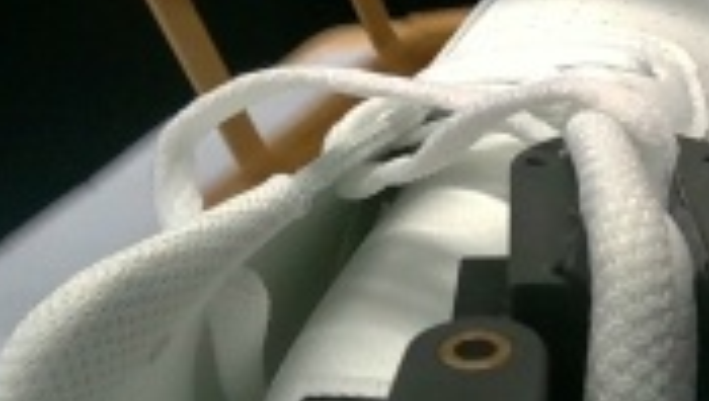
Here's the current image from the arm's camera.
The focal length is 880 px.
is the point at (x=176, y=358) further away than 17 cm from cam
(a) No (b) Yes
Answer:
a
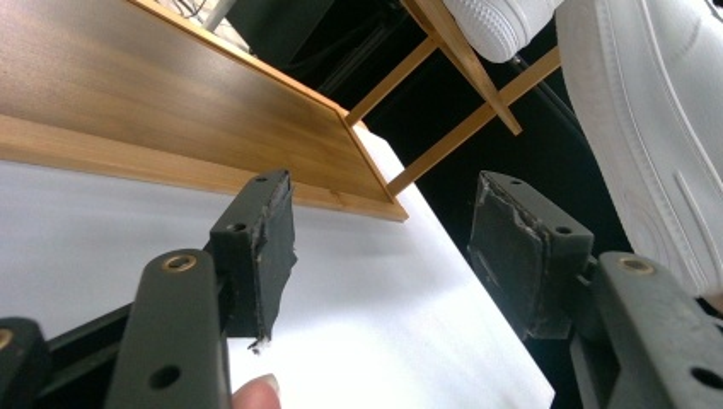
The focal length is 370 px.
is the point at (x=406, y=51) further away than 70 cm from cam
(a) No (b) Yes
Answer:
b
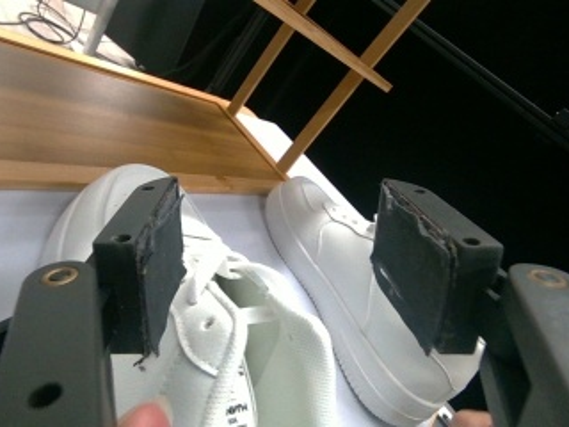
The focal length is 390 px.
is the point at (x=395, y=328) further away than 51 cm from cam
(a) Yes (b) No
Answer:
b
